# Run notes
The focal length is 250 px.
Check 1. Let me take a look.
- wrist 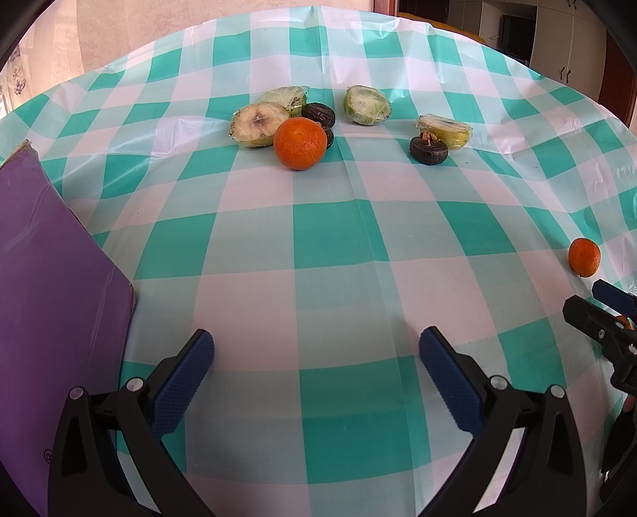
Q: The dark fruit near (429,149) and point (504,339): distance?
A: 17.9 cm
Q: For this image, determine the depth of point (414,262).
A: 14.4 cm
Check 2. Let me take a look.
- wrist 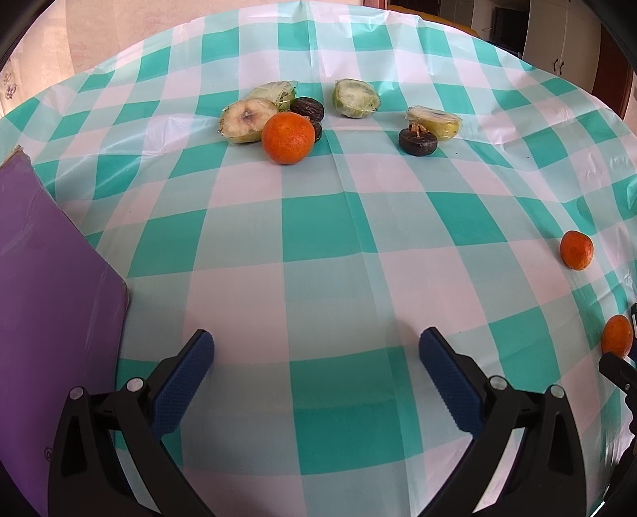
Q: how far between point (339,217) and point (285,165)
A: 7.7 cm
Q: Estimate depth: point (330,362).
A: 10.8 cm
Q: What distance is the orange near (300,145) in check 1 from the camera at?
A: 17.6 cm
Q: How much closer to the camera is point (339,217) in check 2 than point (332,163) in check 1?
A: 4.6 cm
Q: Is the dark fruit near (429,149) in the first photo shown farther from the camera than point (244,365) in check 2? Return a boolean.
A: true
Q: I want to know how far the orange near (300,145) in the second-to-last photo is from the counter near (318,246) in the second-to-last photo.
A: 8.4 cm
